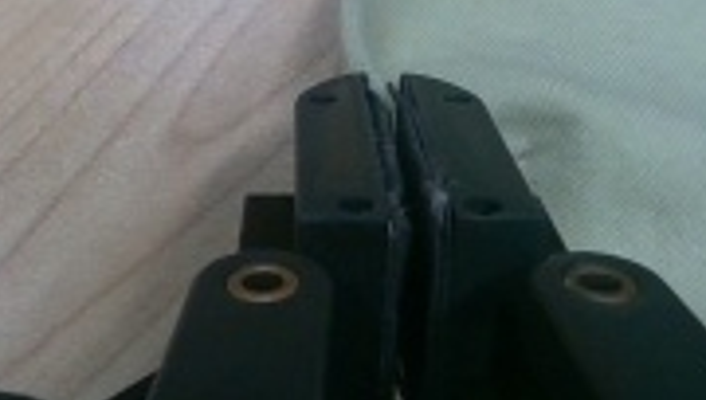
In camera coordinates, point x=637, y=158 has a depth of 10 cm.
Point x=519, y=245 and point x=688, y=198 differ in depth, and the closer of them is point x=519, y=245.
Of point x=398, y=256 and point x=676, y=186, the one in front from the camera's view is point x=398, y=256.
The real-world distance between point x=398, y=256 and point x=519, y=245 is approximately 1 cm.
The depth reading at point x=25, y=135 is 11 cm.
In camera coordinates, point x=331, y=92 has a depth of 10 cm.
